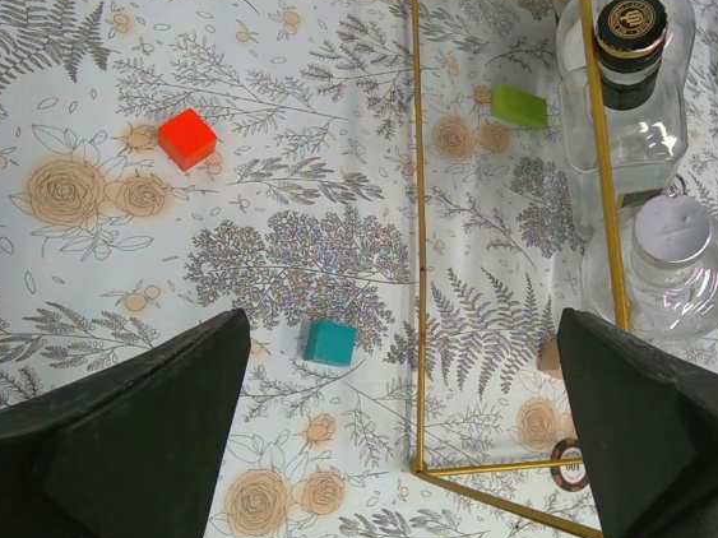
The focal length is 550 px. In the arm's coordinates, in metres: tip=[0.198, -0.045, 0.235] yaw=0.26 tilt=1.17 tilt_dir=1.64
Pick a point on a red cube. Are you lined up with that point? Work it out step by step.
Red cube: at (185, 135)
Going straight down, the gripper lands at: (259, 364)
Offset right in the picture ≈ -0.060 m
Offset up in the picture ≈ 0.137 m
Picture right, in the arm's axes = (cos(yaw), sin(yaw)) = (cos(0.26), sin(0.26)) = (0.966, 0.257)
Picture up, in the arm's axes = (-sin(yaw), cos(yaw)) = (-0.257, 0.966)
Move = offset right × picture right + offset up × picture up = -0.060 × (0.966, 0.257) + 0.137 × (-0.257, 0.966) = (-0.093, 0.117) m
Target = tip + move = (0.198, -0.045) + (-0.093, 0.117) = (0.105, 0.072) m
Distance to move = √((-0.093)² + 0.117²) = 0.149 m
Lined up (within 0.02 m)? 0.149 ≥ 0.02, so no
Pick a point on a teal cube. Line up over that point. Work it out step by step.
Teal cube: at (332, 337)
Going straight down, the gripper lands at: (259, 364)
Offset right in the picture ≈ 0.040 m
Offset up in the picture ≈ 0.017 m
Picture right, in the arm's axes = (cos(yaw), sin(yaw)) = (cos(0.26), sin(0.26)) = (0.966, 0.257)
Picture up, in the arm's axes = (-sin(yaw), cos(yaw)) = (-0.257, 0.966)
Move = offset right × picture right + offset up × picture up = 0.040 × (0.966, 0.257) + 0.017 × (-0.257, 0.966) = (0.034, 0.027) m
Target = tip + move = (0.198, -0.045) + (0.034, 0.027) = (0.232, -0.018) m
Distance to move = √(0.034² + 0.027²) = 0.043 m
Lined up before moving (within 0.02 m)? 0.043 ≥ 0.02, so no
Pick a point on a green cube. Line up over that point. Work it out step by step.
Green cube: at (519, 107)
Going straight down, the gripper lands at: (259, 364)
Offset right in the picture ≈ 0.206 m
Offset up in the picture ≈ 0.227 m
Picture right, in the arm's axes = (cos(yaw), sin(yaw)) = (cos(0.26), sin(0.26)) = (0.966, 0.257)
Picture up, in the arm's axes = (-sin(yaw), cos(yaw)) = (-0.257, 0.966)
Move = offset right × picture right + offset up × picture up = 0.206 × (0.966, 0.257) + 0.227 × (-0.257, 0.966) = (0.141, 0.272) m
Target = tip + move = (0.198, -0.045) + (0.141, 0.272) = (0.339, 0.227) m
Distance to move = √(0.141² + 0.272²) = 0.306 m
Lined up before moving (within 0.02 m)? 0.306 ≥ 0.02, so no
